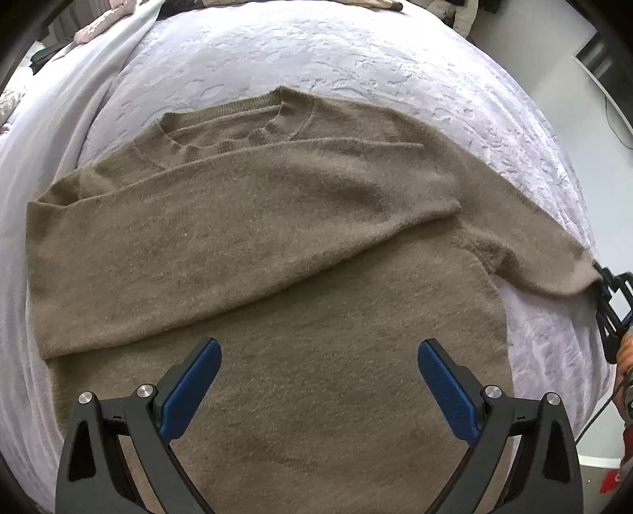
quick q: pixel [120, 243] farther from cam than pixel [411, 185]?
Nope.
Depth estimate for pixel [446, 325], please. In cm, please. Digits only.
16.5
Depth-wise, which is further back, pixel [211, 163] or pixel [310, 456]?
pixel [211, 163]
What's the range from the camera to pixel [411, 276], in cm? Digits only.
16.9
Find the distance between pixel [435, 283] and the camera. In cm, please. Digits only.
17.1
